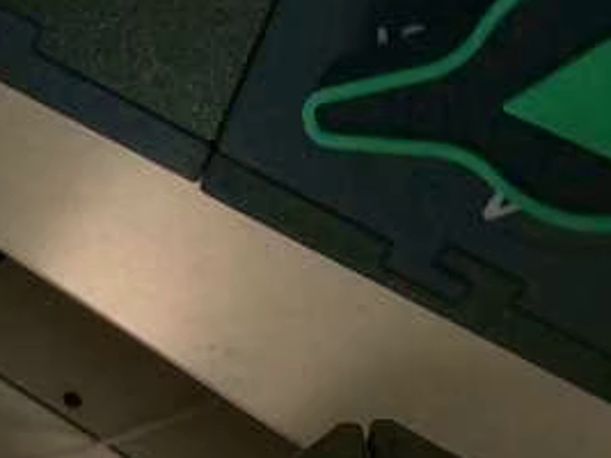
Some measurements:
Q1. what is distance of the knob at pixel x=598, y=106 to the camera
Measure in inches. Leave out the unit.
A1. 5.3

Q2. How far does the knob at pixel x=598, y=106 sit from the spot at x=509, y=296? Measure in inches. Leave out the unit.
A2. 2.1

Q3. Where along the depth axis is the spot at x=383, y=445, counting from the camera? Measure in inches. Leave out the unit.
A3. 5.0

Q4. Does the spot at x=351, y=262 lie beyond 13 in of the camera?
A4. No

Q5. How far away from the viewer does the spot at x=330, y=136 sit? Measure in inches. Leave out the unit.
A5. 6.0

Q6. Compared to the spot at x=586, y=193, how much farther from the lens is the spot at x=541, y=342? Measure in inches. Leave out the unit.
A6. 1.5

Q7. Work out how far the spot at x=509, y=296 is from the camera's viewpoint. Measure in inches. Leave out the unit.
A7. 7.1

